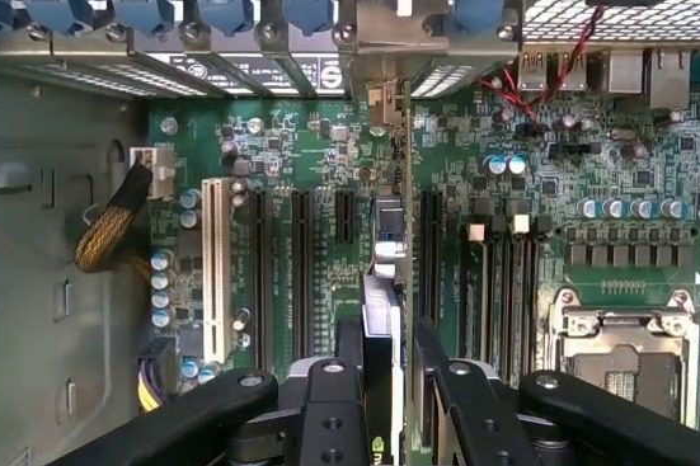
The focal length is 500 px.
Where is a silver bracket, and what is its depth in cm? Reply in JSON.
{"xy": [394, 20], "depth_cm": 12.4}
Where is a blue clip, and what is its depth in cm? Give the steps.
Location: (224, 1)
Opposite edges: (199, 11), (250, 6)
Size in pixels = sqrt((250 - 199)**2 + (11 - 6)**2) = 51 px
Real size ~ 1.2 cm
Depth = focal length * real size / size in pixels = 500 * 1.2 / 51 = 11.8 cm
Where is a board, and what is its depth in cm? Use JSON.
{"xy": [540, 160], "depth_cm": 23.9}
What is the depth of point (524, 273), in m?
0.241
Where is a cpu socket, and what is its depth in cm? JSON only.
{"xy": [623, 344], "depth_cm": 24.0}
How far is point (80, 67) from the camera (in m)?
0.145
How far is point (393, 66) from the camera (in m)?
0.146
